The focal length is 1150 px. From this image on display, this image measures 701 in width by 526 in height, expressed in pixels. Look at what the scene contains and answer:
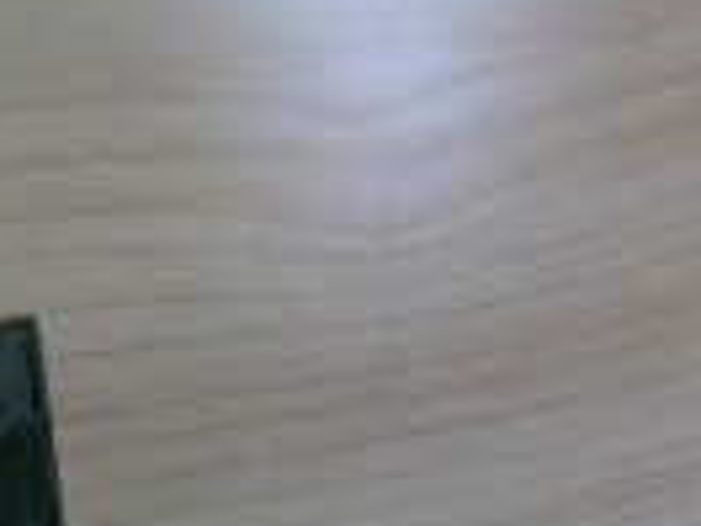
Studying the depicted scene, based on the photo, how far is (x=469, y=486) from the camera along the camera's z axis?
13.1 cm

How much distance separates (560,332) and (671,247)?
0.081 feet

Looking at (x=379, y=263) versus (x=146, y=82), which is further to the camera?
(x=146, y=82)

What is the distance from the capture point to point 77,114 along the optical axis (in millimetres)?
173

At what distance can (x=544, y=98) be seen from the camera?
0.601ft

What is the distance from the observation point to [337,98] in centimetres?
18.1

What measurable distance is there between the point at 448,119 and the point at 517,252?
0.030 meters

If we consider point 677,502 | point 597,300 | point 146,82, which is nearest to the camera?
point 677,502

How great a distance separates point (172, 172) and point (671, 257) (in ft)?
0.233

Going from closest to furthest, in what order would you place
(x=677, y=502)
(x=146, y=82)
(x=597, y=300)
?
(x=677, y=502), (x=597, y=300), (x=146, y=82)

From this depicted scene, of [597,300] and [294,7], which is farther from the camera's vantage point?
[294,7]

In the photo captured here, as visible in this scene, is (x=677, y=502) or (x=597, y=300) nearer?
(x=677, y=502)

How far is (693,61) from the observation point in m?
0.193

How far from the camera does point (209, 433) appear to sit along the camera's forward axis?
0.135 m

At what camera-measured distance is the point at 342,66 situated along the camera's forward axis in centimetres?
18.7

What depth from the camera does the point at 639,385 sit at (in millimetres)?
142

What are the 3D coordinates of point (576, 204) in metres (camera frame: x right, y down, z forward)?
(0.033, -0.008, 0.166)

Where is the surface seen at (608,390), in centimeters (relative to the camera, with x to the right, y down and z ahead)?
(3.3, 1.6, 14.2)

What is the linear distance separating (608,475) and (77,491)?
0.061 meters

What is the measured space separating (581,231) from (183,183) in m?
0.056

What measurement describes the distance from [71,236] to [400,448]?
0.053m

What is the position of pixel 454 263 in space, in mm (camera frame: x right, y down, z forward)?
(14, 0, 156)

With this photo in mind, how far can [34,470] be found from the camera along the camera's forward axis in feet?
0.291
